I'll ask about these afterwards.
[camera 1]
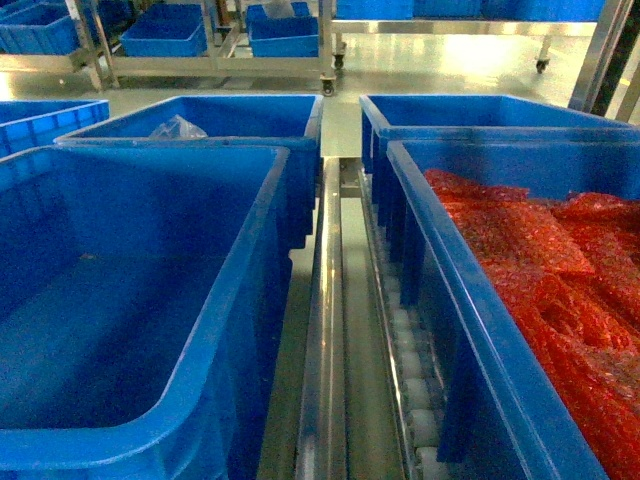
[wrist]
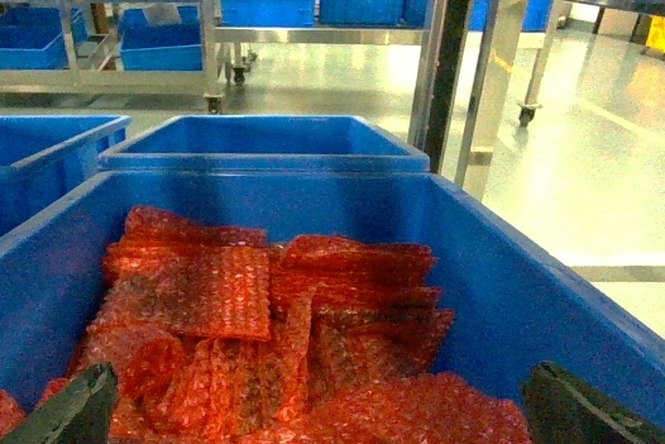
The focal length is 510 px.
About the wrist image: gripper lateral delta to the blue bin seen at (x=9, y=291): Left: 6.6 inches
